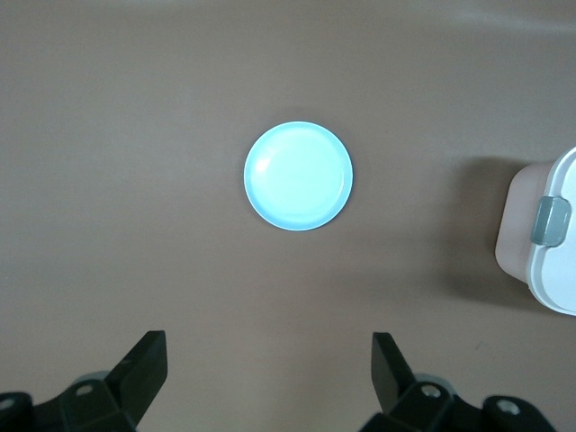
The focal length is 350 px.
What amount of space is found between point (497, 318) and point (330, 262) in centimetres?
31.9

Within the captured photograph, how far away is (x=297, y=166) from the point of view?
0.61 meters

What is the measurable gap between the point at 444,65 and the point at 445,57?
0.01 meters

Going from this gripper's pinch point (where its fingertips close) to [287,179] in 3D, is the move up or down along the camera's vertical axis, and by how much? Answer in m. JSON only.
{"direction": "up", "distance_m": 0.132}

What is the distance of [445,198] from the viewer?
2.000 feet

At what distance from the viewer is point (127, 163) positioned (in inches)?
24.50

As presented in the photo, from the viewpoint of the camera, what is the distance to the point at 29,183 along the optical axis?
0.63 meters

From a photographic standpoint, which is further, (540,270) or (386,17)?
(386,17)

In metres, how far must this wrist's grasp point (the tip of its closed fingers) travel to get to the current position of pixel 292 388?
0.55

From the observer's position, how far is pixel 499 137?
597 mm

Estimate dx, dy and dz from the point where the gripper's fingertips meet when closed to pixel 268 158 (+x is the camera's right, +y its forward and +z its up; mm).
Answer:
(-28, 440, 168)

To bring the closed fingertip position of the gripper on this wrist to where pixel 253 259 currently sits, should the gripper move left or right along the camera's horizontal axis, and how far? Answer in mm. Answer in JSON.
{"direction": "left", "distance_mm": 57}

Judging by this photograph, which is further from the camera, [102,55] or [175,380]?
[175,380]

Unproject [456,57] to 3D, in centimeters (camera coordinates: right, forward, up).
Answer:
(28.2, 58.8, 27.6)

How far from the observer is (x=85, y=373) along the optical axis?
0.66 metres

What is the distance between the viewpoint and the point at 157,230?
0.63 meters

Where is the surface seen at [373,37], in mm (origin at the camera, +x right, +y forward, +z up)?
(141, 589, 310)

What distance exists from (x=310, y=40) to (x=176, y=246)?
0.43 metres

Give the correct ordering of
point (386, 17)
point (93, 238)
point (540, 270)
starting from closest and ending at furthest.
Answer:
point (540, 270) < point (386, 17) < point (93, 238)

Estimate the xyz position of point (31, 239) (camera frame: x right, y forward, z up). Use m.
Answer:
(-0.482, 0.641, -0.037)

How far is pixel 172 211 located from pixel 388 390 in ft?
1.86

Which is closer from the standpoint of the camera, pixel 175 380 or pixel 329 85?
pixel 329 85

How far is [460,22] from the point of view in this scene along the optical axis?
22.94 inches

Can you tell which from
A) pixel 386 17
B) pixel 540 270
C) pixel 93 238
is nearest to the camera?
pixel 540 270

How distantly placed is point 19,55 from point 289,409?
80.6cm

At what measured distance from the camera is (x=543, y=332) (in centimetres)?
62.6

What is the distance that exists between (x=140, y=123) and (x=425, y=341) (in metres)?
0.65
